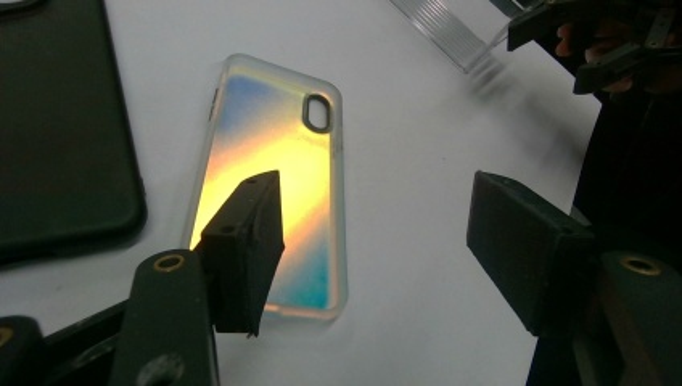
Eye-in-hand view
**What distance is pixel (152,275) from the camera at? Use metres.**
0.066 metres

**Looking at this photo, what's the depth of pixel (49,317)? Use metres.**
0.116 metres

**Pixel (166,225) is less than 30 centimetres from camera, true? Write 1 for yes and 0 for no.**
1

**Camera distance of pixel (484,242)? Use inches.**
3.8 inches

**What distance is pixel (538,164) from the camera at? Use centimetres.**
31.5 centimetres

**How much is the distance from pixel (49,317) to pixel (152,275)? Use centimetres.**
8.4 centimetres

